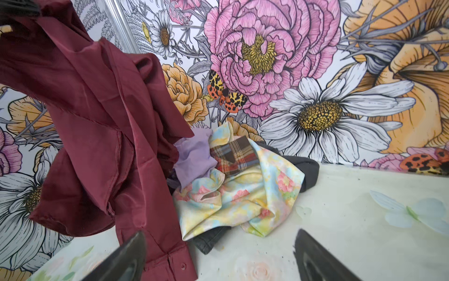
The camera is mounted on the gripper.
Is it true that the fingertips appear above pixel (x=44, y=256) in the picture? Yes.
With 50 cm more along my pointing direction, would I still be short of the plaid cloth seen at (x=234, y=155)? no
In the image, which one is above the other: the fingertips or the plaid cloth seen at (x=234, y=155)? In the image, the plaid cloth seen at (x=234, y=155) is above the fingertips.
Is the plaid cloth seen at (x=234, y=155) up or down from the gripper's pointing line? Move down.
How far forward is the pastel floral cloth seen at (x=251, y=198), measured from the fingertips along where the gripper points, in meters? Around 0.209 m to go.
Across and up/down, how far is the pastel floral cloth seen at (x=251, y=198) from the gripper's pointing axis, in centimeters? Shift 7.5 cm right and 17.0 cm down.
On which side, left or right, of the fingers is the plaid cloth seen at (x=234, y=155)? Hmm, right.
